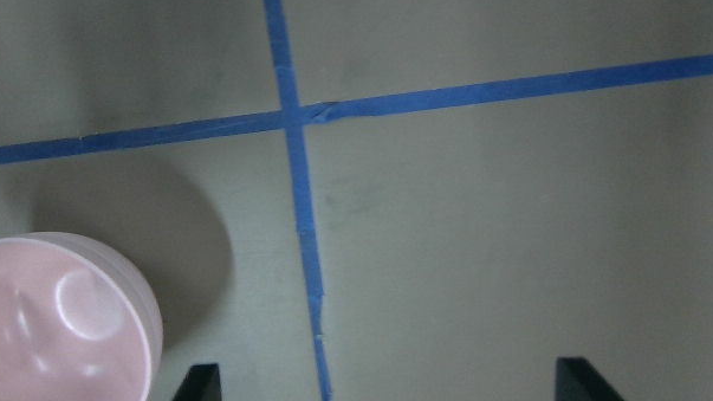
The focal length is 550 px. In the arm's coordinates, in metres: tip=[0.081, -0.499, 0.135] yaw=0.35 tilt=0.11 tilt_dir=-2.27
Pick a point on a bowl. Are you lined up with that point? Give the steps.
Bowl: pixel (64, 327)
Spot straight below the gripper: (393, 239)
Error right in the image ≈ -0.191 m
Error up in the image ≈ -0.050 m
Image right, in the arm's axes = (cos(yaw), sin(yaw)) = (cos(0.35), sin(0.35)) = (0.939, 0.343)
Image up, in the arm's axes = (-sin(yaw), cos(yaw)) = (-0.343, 0.939)
Move = error right * image right + error up * image up = -0.191 * (0.939, 0.343) + (-0.050) * (-0.343, 0.939) = (-0.162, -0.112) m
New position = tip + move = (0.081, -0.499) + (-0.162, -0.112) = (-0.081, -0.611) m
Distance to move = sqrt((-0.162)^2 + (-0.112)^2) = 0.197 m
Lined up (within 0.02 m)? 0.197 >= 0.02, so no
